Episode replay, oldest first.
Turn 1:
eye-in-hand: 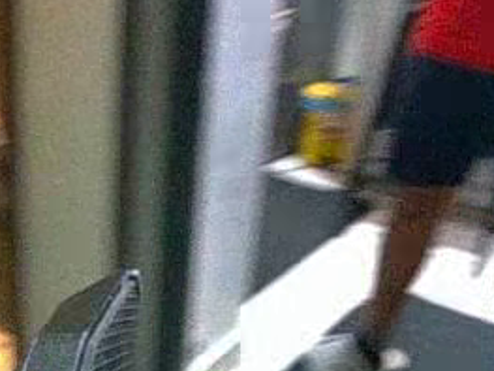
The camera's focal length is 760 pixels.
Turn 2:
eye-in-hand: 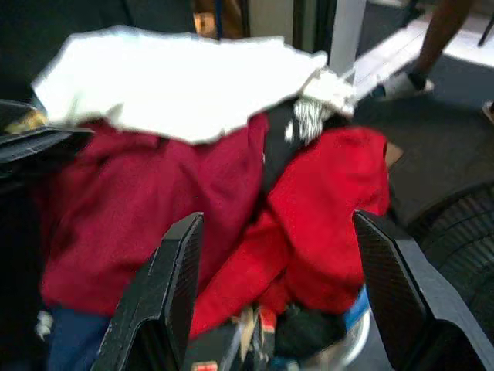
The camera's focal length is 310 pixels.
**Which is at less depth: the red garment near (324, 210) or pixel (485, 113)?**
the red garment near (324, 210)

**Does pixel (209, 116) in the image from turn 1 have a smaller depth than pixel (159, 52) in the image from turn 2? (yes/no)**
no

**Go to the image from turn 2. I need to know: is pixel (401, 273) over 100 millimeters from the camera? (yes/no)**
no

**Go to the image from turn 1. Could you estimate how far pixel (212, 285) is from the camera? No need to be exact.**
1249 millimeters

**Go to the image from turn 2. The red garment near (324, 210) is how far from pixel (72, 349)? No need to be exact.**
178 millimeters

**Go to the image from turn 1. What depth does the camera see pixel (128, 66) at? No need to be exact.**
988 millimeters

